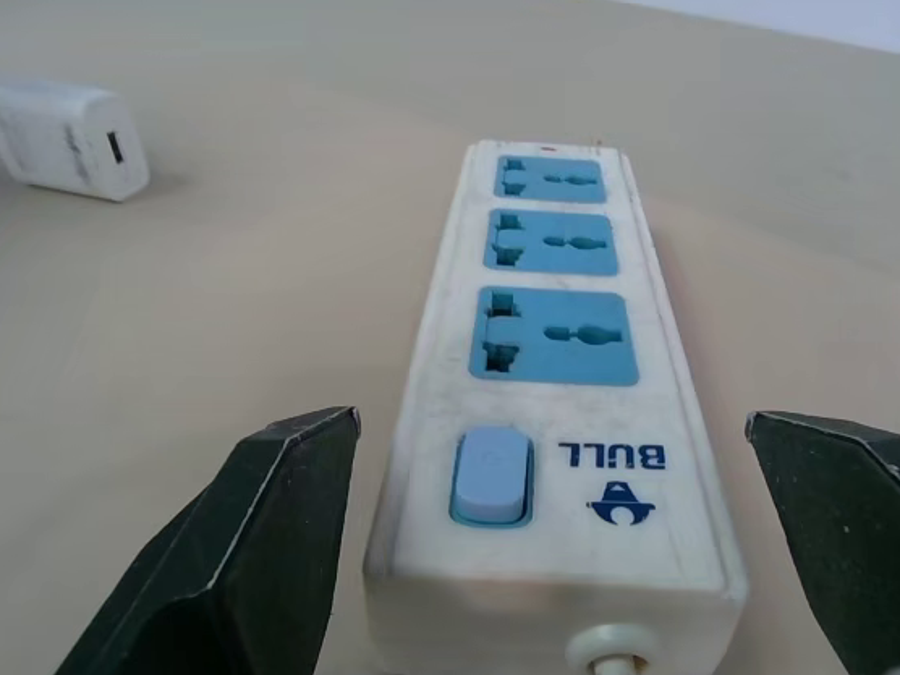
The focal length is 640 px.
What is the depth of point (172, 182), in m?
0.267
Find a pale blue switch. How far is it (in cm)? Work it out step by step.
Pixel: (489, 476)
Endpoints: (453, 473), (532, 480)
Size in pixels = sqrt((532 - 453)**2 + (480 - 473)**2) = 79 px
Physical size ~ 1.3 cm
Depth = focal length * physical size / size in pixels = 640 * 1.3 / 79 = 10.5 cm
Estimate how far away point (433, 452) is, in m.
0.107
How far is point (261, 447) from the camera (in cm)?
7.6
